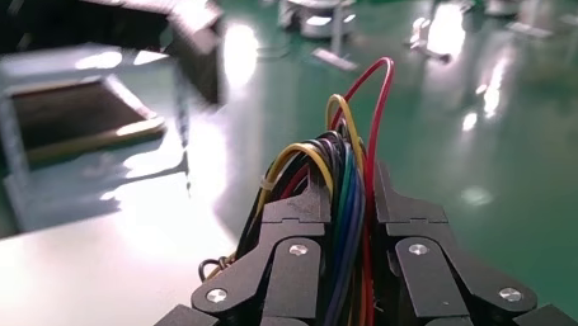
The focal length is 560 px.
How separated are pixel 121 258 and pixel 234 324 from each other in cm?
86.8

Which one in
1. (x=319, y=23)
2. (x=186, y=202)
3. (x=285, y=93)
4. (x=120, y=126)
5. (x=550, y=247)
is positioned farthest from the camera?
(x=319, y=23)

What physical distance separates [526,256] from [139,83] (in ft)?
7.244

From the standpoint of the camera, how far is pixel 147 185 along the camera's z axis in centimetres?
176.5

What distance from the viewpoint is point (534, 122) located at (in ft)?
10.226

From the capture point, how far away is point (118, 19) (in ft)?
0.780

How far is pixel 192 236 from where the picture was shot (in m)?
0.962

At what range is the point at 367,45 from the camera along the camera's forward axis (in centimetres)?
428.4

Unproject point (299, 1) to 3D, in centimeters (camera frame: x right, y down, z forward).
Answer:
(8.1, -122.2, 421.3)

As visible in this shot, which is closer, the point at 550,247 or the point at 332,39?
the point at 550,247

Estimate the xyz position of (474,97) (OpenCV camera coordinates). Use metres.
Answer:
(1.168, -0.416, 3.442)

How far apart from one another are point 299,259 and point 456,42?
4.663 m

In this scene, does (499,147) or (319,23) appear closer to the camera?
(499,147)

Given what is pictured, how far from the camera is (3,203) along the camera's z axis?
2.129 meters

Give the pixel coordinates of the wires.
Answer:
(349, 176)

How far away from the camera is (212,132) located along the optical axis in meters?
2.800

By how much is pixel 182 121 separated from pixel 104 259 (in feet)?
2.595

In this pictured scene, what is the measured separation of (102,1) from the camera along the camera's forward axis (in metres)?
0.234
